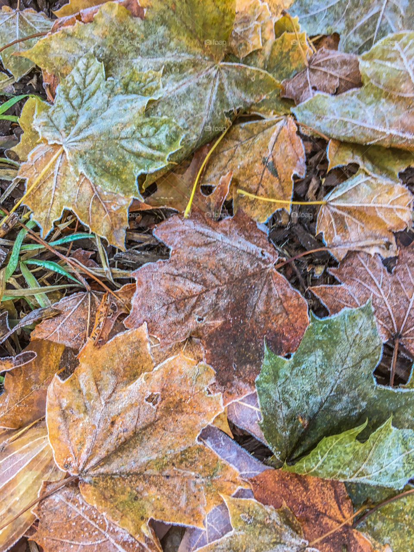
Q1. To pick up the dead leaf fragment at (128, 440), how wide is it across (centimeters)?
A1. It measures about 10.7 centimetres.

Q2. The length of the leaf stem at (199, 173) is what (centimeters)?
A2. 5.9 centimetres end to end.

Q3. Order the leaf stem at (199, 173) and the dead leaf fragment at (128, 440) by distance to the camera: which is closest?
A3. The dead leaf fragment is closer.

